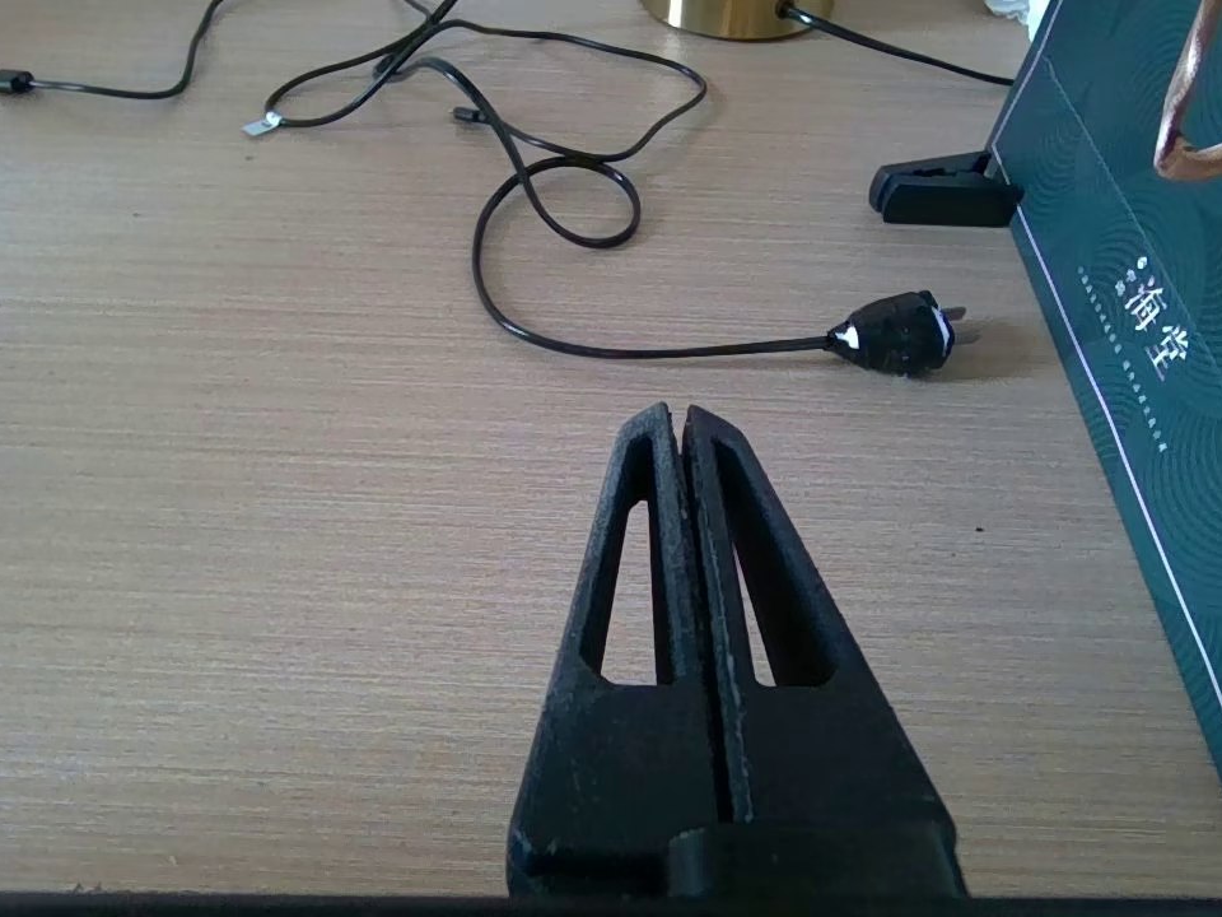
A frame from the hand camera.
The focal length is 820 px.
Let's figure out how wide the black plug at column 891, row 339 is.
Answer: Best guess: 34 millimetres.
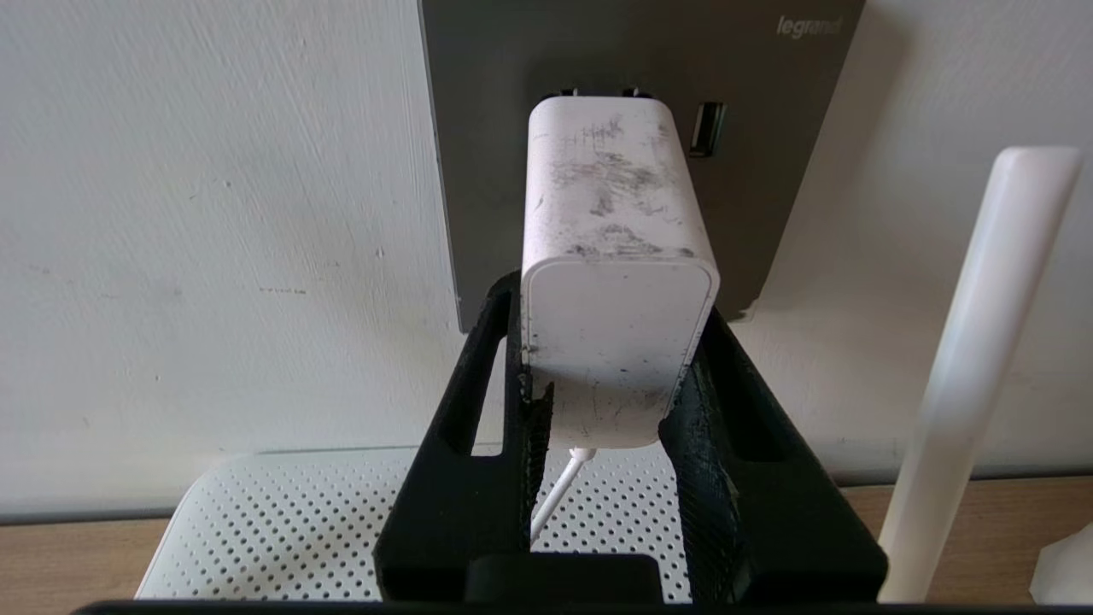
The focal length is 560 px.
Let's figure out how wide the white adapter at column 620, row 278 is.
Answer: Best guess: 29 millimetres.
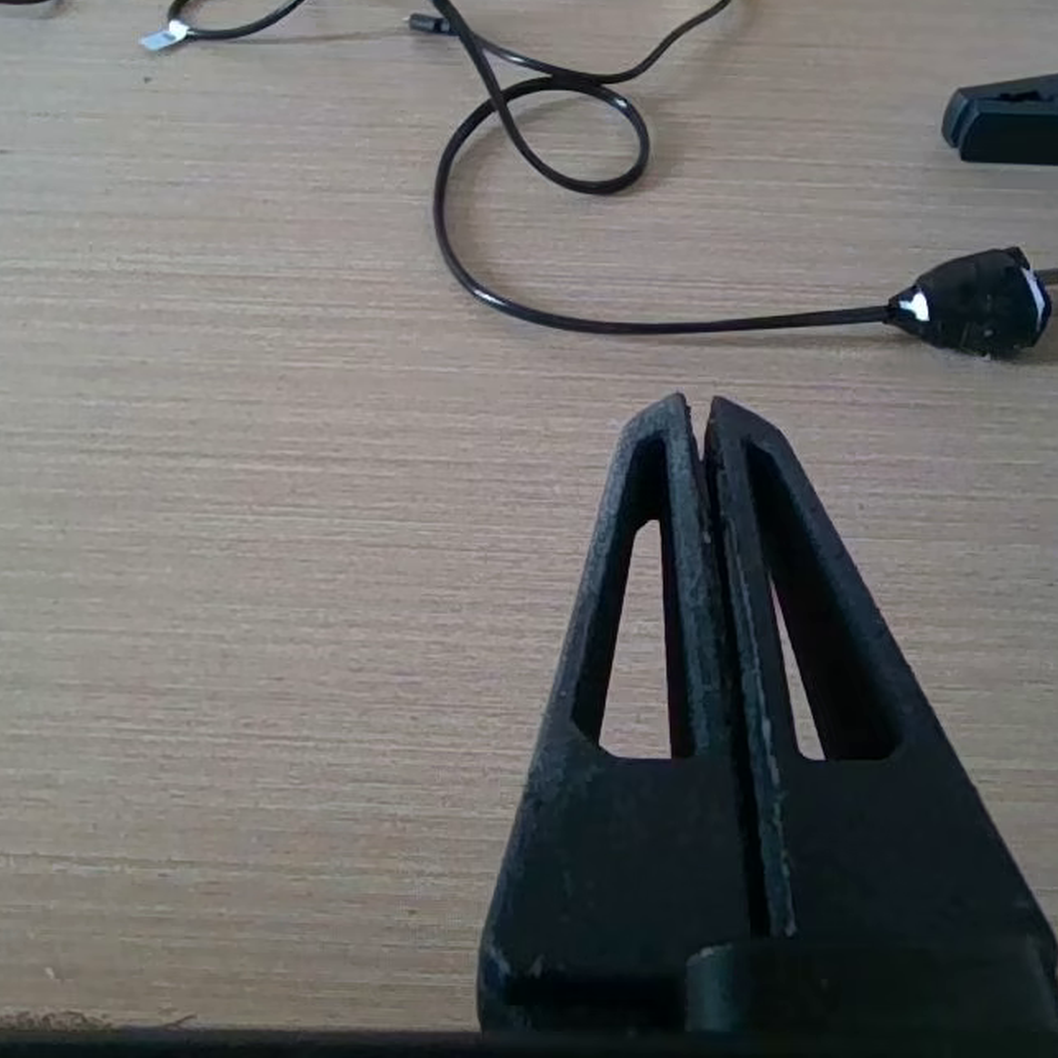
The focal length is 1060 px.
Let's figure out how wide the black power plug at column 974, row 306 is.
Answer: Best guess: 33 millimetres.
